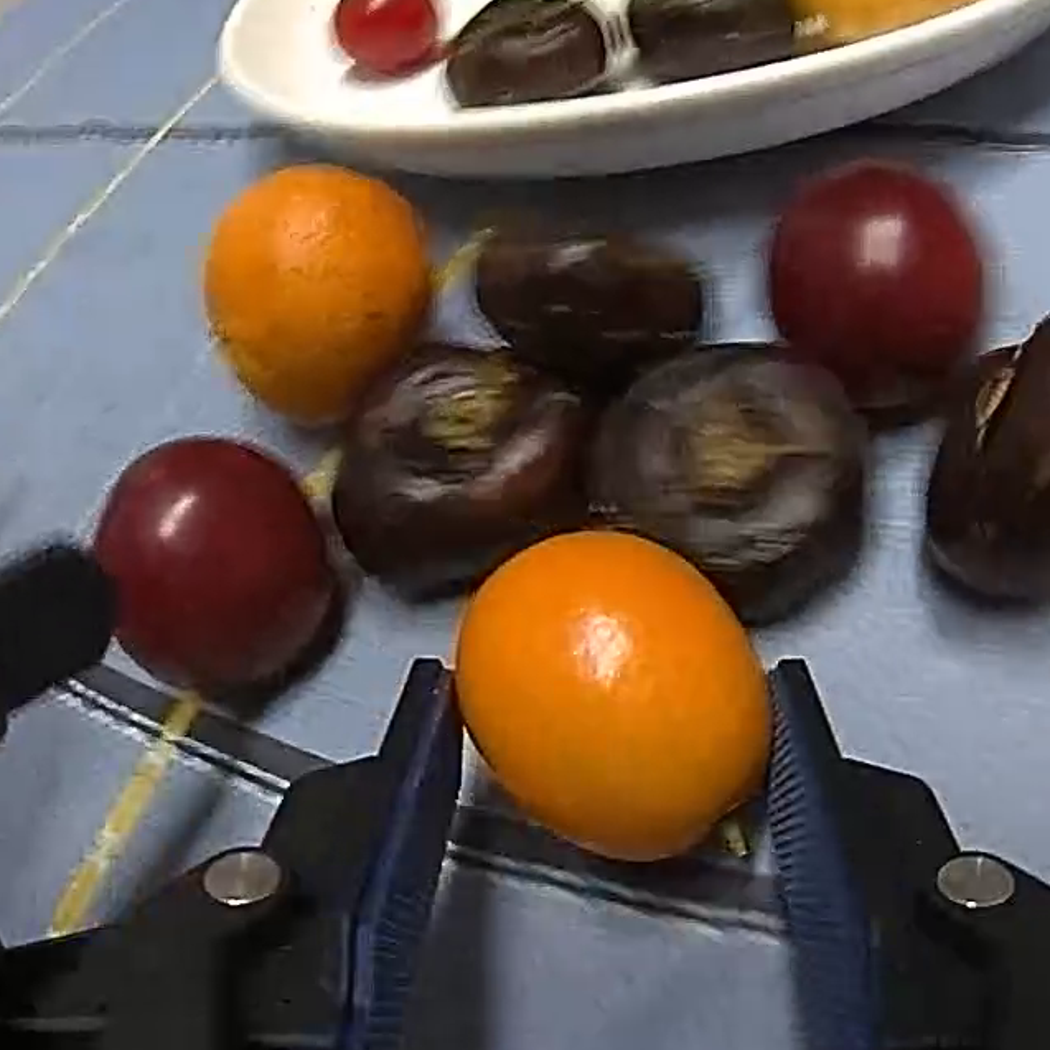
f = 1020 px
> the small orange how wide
3.3 cm
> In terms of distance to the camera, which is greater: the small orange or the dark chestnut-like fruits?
The dark chestnut-like fruits
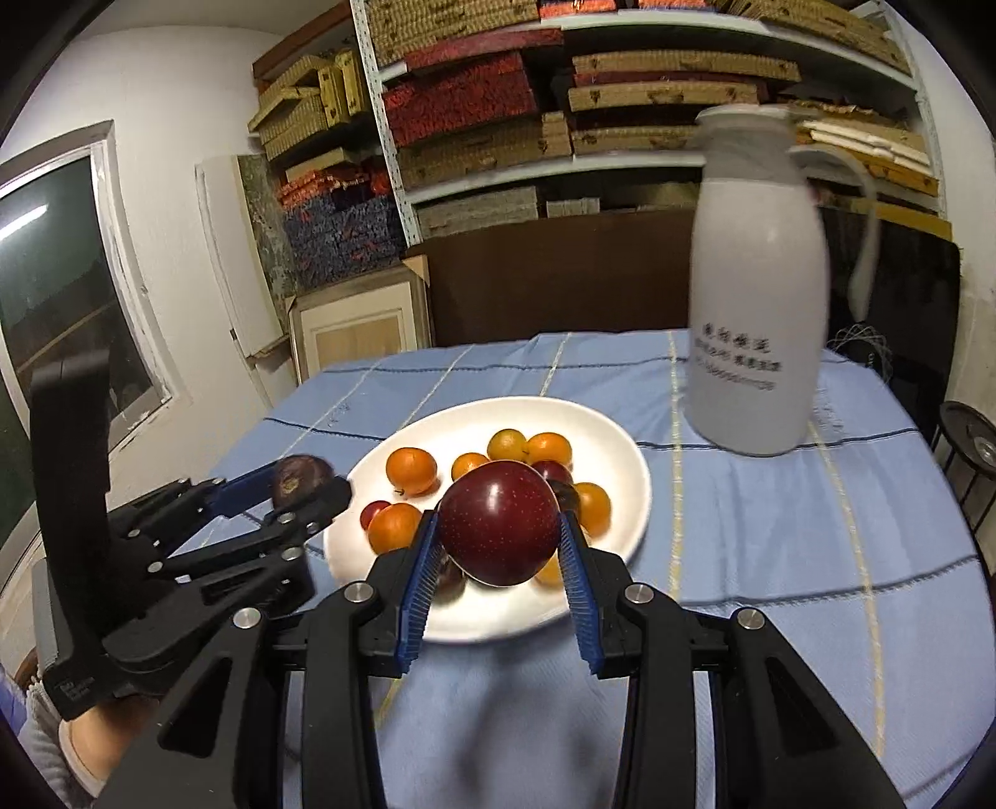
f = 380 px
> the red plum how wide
3.8 cm
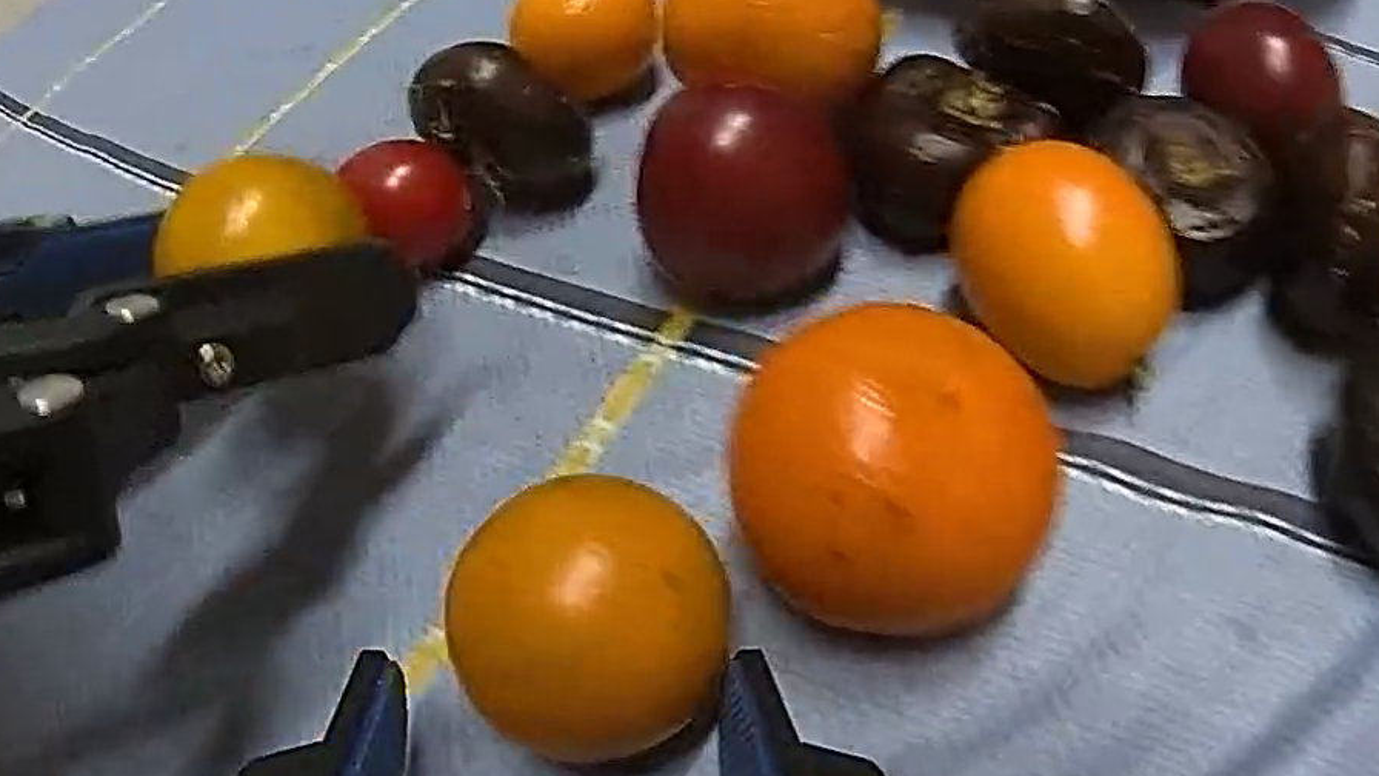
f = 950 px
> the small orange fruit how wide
3.5 cm
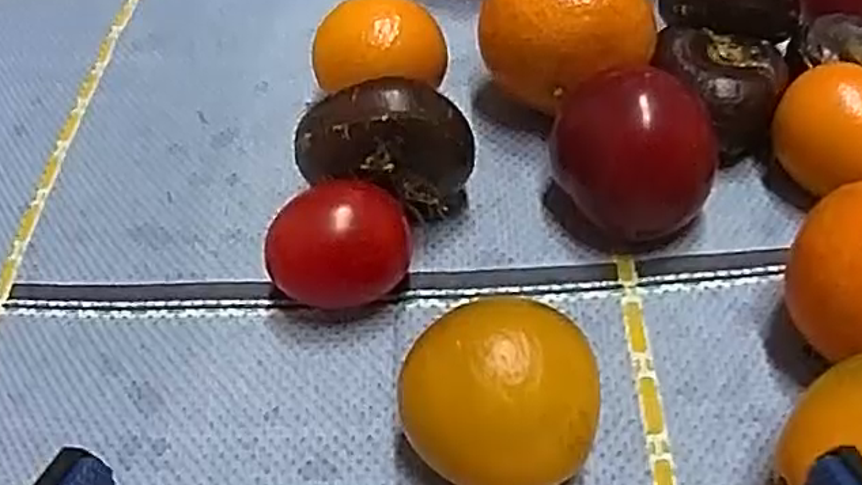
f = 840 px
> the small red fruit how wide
3.2 cm
